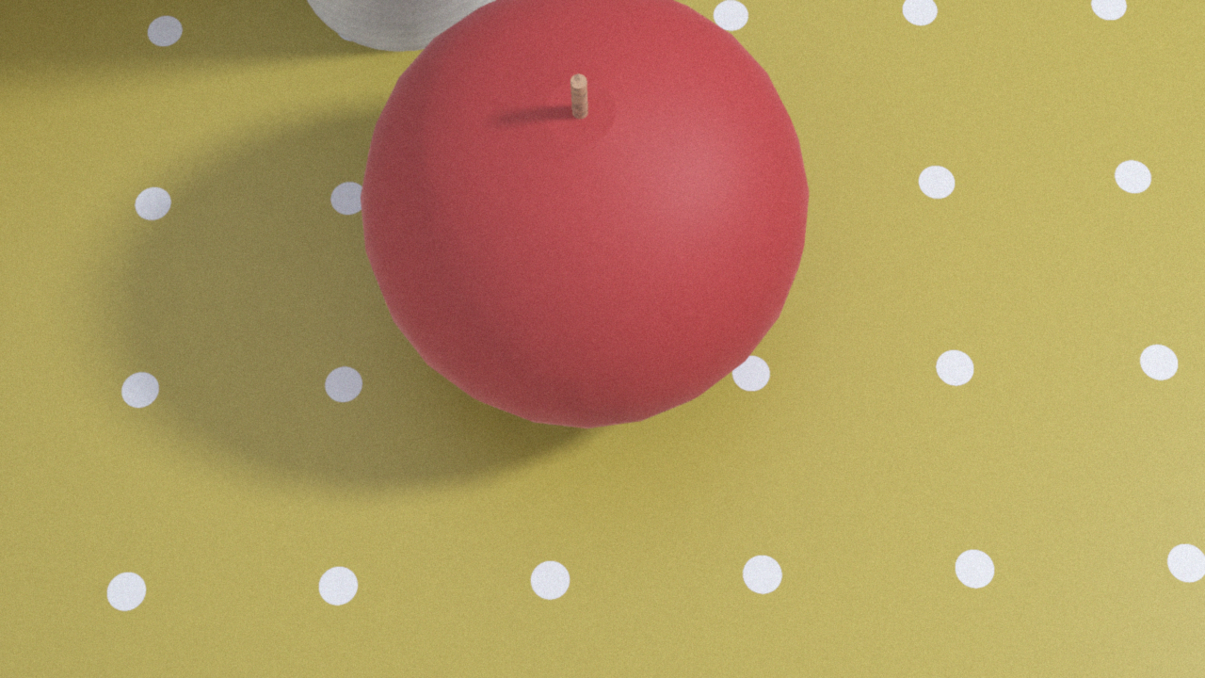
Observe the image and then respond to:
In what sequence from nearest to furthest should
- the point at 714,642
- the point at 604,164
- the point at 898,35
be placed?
the point at 604,164, the point at 714,642, the point at 898,35

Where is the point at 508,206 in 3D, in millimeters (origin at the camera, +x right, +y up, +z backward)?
(-15, 21, -274)

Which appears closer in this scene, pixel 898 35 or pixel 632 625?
pixel 632 625

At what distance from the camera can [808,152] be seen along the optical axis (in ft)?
1.158

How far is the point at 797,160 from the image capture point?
0.972 ft

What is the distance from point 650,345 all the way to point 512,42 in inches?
2.13

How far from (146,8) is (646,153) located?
0.470 ft

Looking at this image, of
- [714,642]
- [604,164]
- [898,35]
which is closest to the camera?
[604,164]

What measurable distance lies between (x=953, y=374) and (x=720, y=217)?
8.0cm

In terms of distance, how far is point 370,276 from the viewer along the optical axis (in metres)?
0.345

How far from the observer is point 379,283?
30.0 cm

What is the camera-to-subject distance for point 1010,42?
36.1cm

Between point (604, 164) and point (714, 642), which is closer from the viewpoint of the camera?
point (604, 164)

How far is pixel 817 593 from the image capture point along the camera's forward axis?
0.323 metres

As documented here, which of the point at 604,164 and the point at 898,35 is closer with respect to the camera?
the point at 604,164

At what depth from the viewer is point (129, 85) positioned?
14.18 inches

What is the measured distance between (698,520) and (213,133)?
0.417 feet

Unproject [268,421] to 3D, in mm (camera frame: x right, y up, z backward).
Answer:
(-64, -16, -335)

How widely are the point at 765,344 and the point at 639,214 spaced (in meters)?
0.074

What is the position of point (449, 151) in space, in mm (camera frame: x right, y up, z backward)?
(-24, 30, -279)

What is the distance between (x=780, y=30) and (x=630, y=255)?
107 mm

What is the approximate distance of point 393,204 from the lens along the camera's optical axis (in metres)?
0.286

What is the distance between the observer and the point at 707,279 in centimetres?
28.0
